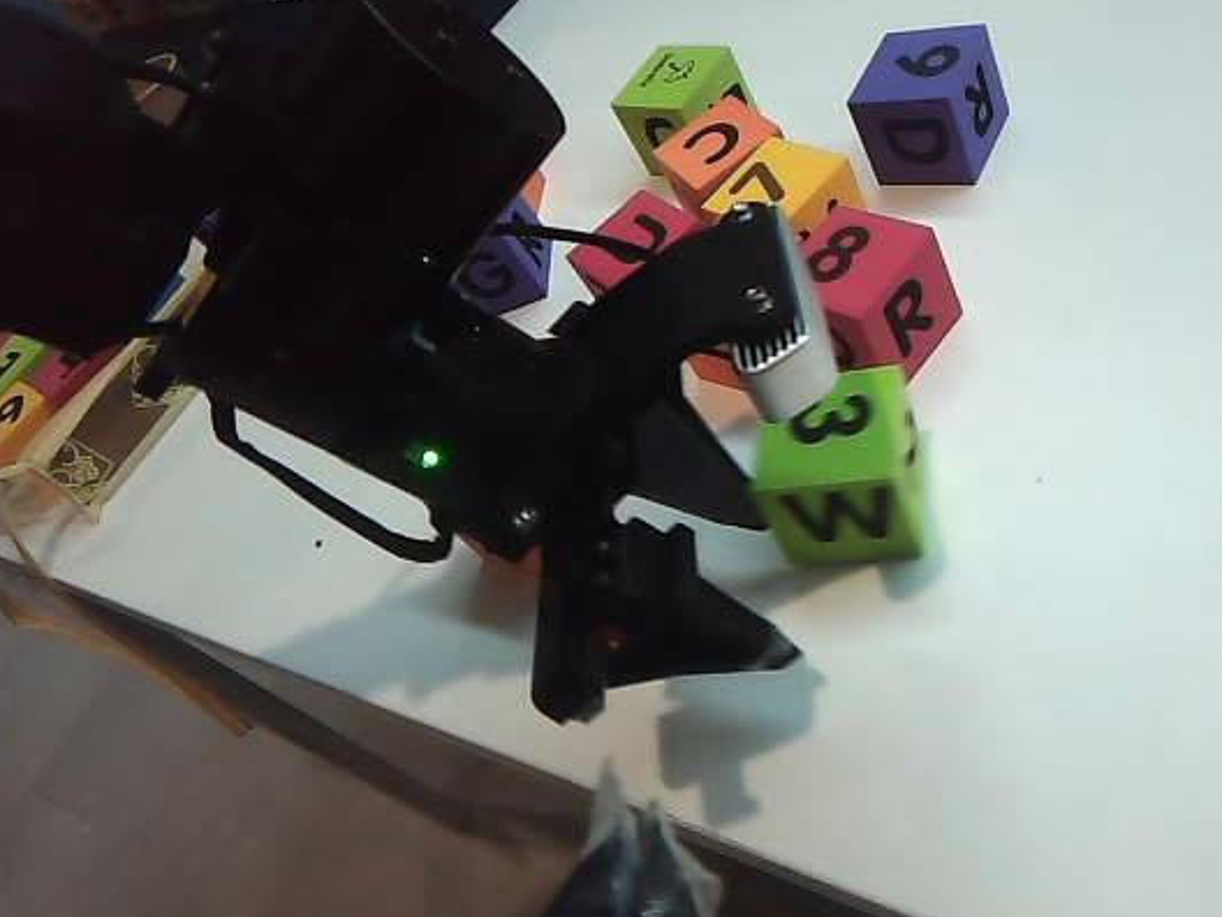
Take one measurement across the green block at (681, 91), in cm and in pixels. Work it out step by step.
Real size ≈ 7.1 cm
Endpoints: (627, 136), (730, 53)
Apparent size = √((730 - 627)² + (136 - 53)²) = 132 px
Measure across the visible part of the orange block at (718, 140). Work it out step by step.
Real size ≈ 5.5 cm
Endpoints: (671, 182), (755, 109)
Apparent size = √((755 - 671)² + (182 - 109)²) = 111 px
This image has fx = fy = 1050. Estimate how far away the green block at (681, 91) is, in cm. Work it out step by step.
Distance = focal length × real size / apparent size = 1050 × 7.1 / 132 = 56.5 cm
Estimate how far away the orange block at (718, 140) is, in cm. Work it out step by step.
Distance = focal length × real size / apparent size = 1050 × 5.5 / 111 = 52.0 cm
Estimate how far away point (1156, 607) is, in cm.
33.2
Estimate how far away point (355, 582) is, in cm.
49.3
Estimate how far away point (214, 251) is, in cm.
24.7
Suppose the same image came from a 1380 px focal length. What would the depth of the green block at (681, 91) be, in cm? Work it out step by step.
Distance = focal length × real size / apparent size = 1380 × 7.1 / 132 = 74.2 cm
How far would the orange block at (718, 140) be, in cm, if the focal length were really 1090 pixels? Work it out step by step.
Distance = focal length × real size / apparent size = 1090 × 5.5 / 111 = 54.0 cm
